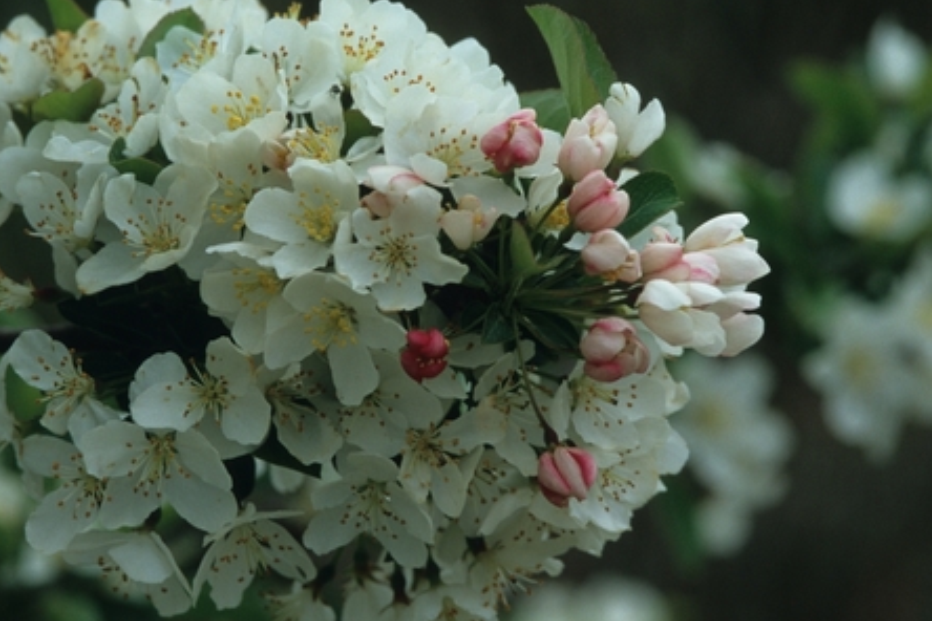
Operator: At what distance from the camera does the flower cluster at pixel column 324, row 309 appear?
Robot: 460 millimetres.
Operator: More than 200 millimetres between the camera and the small green leaflet at pixel column 574, row 59?
Robot: Yes.
Operator: Estimate the distance from the camera to point column 263, row 357.
Robot: 466 millimetres.
Operator: Does point column 51, row 504 sit beyond the 400 millimetres mark from the camera?
Robot: Yes.
Operator: Give me the depth of point column 189, row 420.
Robot: 462 millimetres.
Operator: From the camera, how far is point column 408, row 101?
Robot: 464 millimetres.
